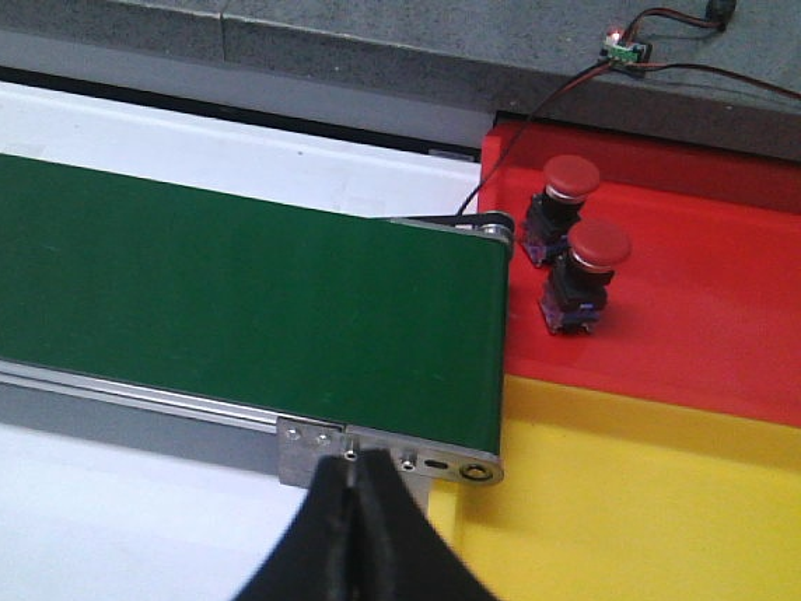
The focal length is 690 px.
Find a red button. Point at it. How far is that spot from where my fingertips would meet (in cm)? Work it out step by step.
Where the fingertips would meet: pixel (365, 509), depth ~ 11.7 cm
Red button: pixel (572, 175), depth ~ 45.9 cm
Ahead = object depth - fingertip depth = 45.9 - 11.7 = 34.2 cm
Right of the fingertips ~ 14.6 cm
Down from the fingertips ~ -12.8 cm
Total distance = sqrt(ahead**2 + right**2 + down**2) = sqrt(34.2**2 + 14.6**2 + (-12.8)**2) = 39.3 cm
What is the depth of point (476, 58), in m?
0.51
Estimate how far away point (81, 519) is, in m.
0.37
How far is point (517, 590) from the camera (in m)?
0.36
